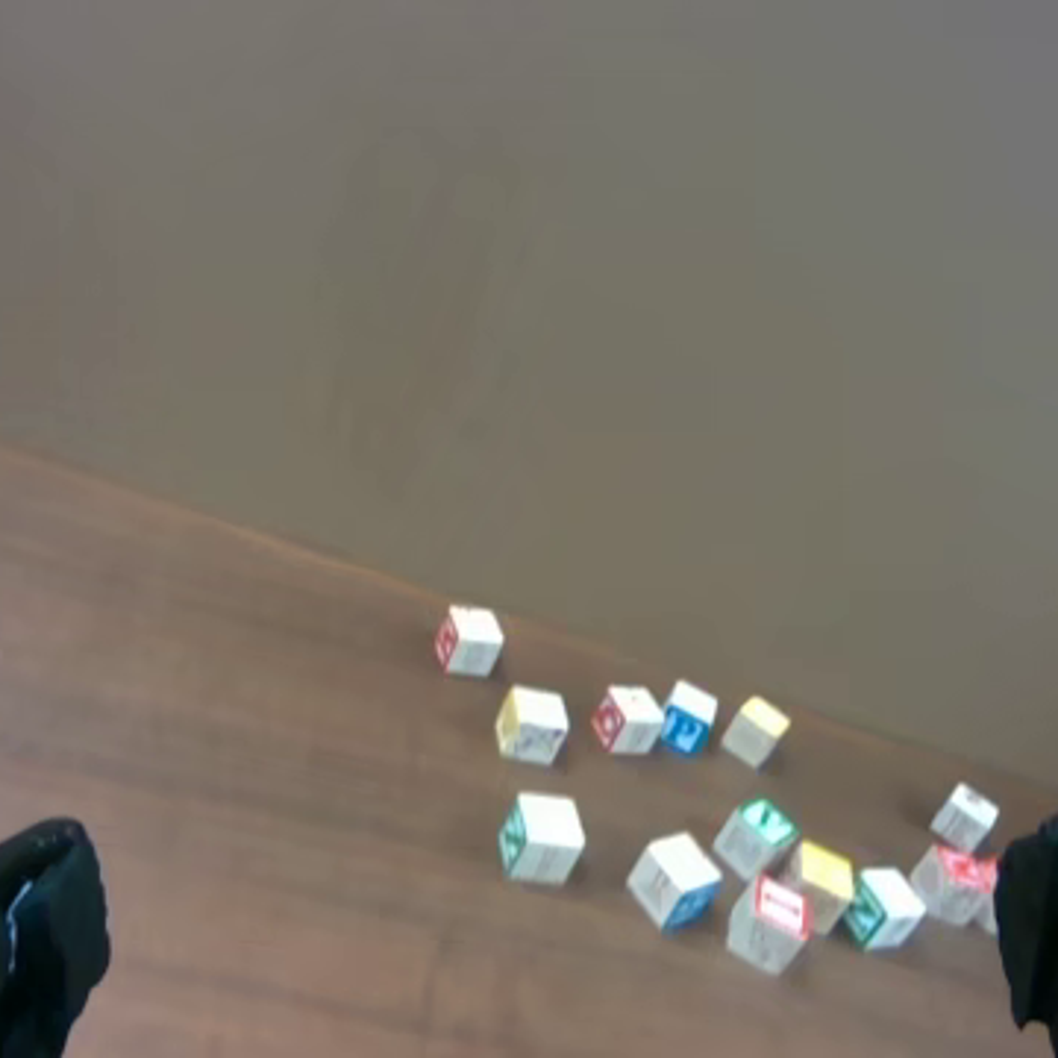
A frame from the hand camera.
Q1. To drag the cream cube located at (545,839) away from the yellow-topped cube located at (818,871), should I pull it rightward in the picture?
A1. no

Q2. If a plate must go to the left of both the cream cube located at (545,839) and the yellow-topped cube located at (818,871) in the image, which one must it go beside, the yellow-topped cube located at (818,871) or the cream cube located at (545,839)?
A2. the cream cube

